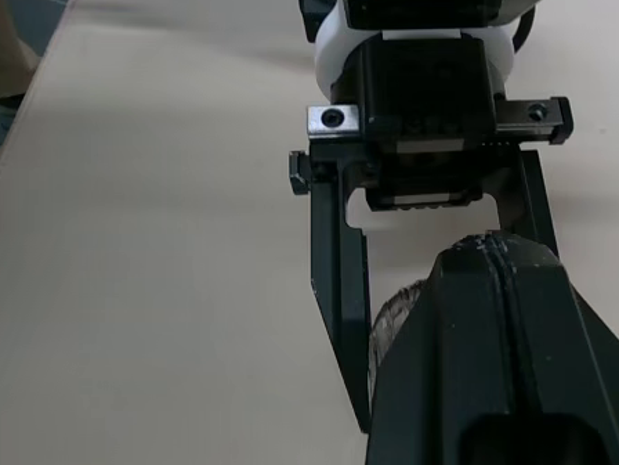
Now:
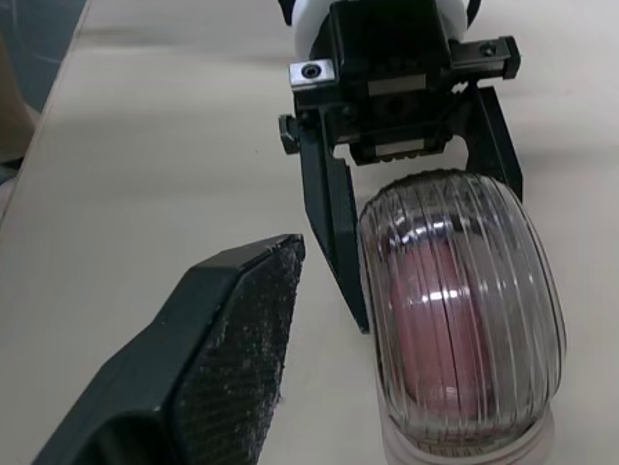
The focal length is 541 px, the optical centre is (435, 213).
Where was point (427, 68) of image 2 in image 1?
[467, 133]
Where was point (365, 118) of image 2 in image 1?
[388, 169]
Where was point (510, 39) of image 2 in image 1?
[563, 100]
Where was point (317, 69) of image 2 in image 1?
[339, 116]
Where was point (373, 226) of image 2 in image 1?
[392, 330]
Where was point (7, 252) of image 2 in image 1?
out of view
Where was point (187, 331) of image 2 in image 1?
on the gripper
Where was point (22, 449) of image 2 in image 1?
out of view
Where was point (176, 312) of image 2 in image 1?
on the gripper
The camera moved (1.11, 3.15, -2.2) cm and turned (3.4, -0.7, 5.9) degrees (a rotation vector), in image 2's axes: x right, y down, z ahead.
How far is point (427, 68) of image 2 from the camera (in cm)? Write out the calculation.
Match in image 1: (467, 133)
Lens distortion: small
Corrected for the turn = (467, 133) rotated by (-3.4, 0.7, -5.9) degrees = (467, 162)
Shift in y = 162 − 68 = 94 px
Pixels from centre = 162 − 213 = -51 px
Depth = (focal length × move down − pixels from centre × move ahead) ÷ shift = (541 × 3.15 − (-51) × (-2.2)) ÷ 94 = (1704.15 − 112.2) ÷ 94 = 1591.95 ÷ 94 = 16.9 cm
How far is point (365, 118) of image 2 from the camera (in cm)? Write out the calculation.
Match in image 1: (388, 169)
Lens distortion: small
Corrected for the turn = (388, 169) rotated by (-3.4, 0.7, -5.9) degrees = (392, 206)
Shift in y = 206 − 118 = 88 px
Pixels from centre = 206 − 213 = -7 px
Depth = (focal length × move down − pixels from centre × move ahead) ÷ shift = (541 × 3.15 − (-7) × (-2.2)) ÷ 88 = (1704.15 − 15.4) ÷ 88 = 1688.75 ÷ 88 = 19.2 cm
